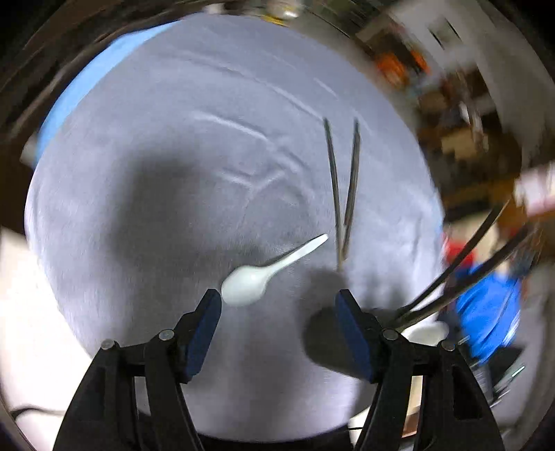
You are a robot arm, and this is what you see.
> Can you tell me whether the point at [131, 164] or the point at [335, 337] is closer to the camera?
point at [131, 164]
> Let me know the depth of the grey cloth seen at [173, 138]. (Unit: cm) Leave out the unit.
16
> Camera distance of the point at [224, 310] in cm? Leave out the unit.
16
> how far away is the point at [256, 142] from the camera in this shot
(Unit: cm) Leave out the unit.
21
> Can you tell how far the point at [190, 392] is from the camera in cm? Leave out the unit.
13
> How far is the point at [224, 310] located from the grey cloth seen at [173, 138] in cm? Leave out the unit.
16
